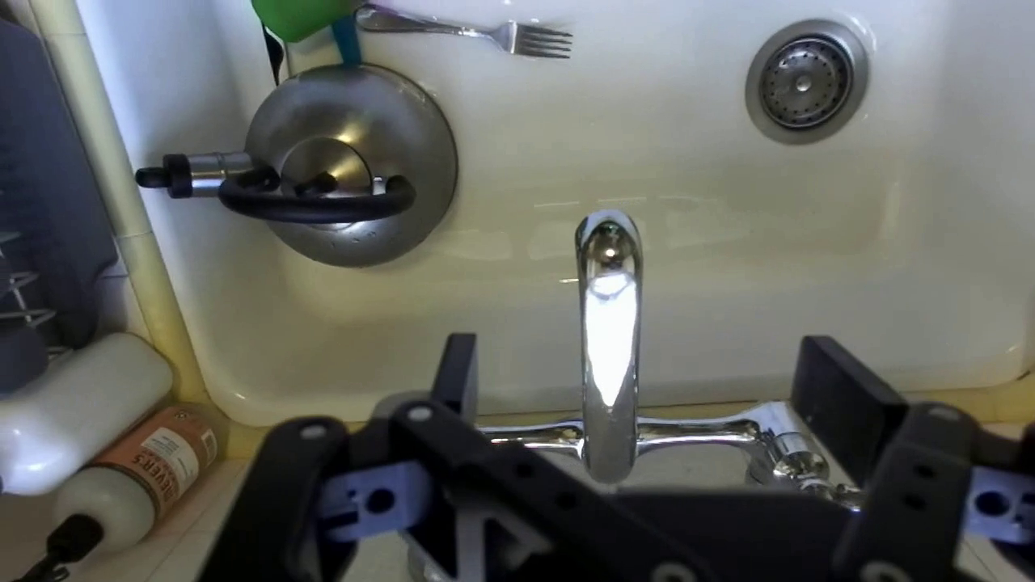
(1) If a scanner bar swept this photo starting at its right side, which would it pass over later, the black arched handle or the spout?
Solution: the black arched handle
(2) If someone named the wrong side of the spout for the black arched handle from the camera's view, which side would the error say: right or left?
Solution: right
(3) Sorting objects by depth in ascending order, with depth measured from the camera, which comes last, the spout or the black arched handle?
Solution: the black arched handle
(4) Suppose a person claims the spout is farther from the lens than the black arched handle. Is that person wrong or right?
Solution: wrong
